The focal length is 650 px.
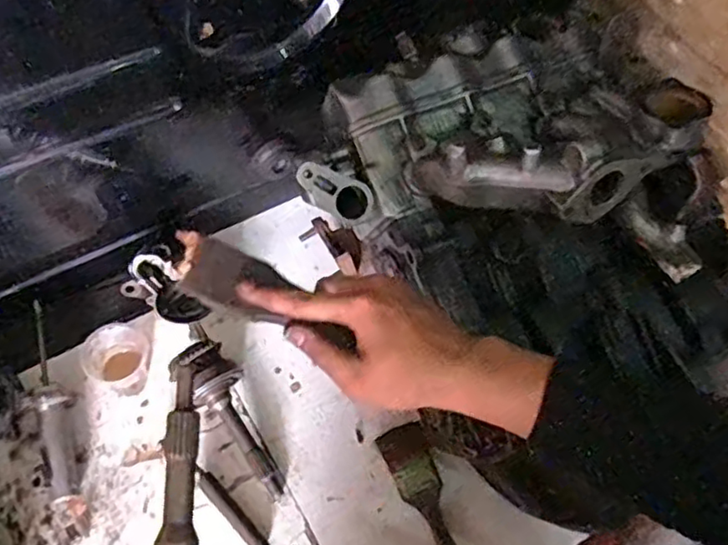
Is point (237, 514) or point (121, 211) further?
point (121, 211)

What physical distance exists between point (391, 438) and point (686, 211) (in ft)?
1.29

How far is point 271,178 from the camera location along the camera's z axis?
2.758 feet

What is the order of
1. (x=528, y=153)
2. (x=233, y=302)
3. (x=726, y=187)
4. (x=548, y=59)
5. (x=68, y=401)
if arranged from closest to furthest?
(x=233, y=302) < (x=528, y=153) < (x=548, y=59) < (x=68, y=401) < (x=726, y=187)

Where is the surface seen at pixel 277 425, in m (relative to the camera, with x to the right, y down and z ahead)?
(-0.102, 0.178, 0.766)

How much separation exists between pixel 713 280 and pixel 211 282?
463mm

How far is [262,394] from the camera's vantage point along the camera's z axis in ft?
2.56

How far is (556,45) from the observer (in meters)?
0.68

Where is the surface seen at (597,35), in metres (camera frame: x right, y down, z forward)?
(0.235, -0.239, 0.660)

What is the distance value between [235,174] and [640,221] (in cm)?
48.7

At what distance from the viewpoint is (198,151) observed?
2.707 ft

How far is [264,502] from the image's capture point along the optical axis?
0.72 metres

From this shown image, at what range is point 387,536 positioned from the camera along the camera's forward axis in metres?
0.71

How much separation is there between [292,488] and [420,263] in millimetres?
307

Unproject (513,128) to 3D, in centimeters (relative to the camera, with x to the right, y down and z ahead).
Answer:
(14.8, -14.3, 64.7)

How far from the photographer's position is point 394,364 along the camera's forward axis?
0.43 meters

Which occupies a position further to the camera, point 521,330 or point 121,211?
point 121,211

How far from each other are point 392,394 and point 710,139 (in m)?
0.59

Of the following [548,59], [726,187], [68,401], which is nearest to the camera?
[548,59]

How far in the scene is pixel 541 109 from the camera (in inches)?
25.41

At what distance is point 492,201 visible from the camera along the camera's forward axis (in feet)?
1.85

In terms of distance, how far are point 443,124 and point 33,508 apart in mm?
597

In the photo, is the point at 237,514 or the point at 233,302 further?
the point at 237,514
